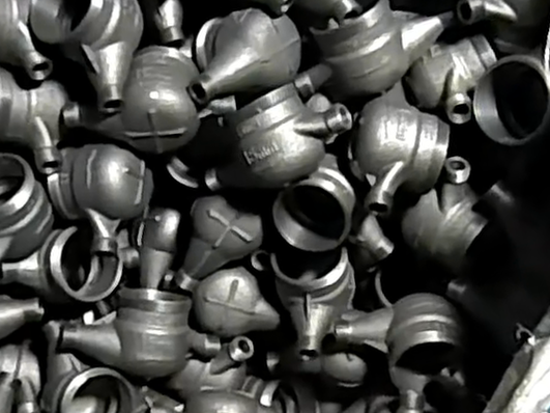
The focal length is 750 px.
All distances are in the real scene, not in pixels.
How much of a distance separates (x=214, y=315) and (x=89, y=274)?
144 mm

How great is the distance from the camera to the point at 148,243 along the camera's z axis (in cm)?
84.0

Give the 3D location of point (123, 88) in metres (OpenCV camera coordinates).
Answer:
(-0.139, -0.107, 0.674)

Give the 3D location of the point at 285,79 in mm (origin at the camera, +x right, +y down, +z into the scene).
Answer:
(8, -121, 711)

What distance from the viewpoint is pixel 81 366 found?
2.509 ft

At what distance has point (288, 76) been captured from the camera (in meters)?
0.71

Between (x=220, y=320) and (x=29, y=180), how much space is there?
24.9 centimetres

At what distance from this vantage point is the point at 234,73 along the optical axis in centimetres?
68.4

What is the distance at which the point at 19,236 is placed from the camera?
70.4 cm

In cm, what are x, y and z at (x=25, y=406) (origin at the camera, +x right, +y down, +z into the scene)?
(-26.3, 20.8, 77.4)

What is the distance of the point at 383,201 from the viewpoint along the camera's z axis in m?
0.69

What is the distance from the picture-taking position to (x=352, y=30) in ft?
2.28

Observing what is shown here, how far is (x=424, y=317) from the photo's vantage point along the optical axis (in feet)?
2.41

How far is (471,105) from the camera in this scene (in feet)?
2.32
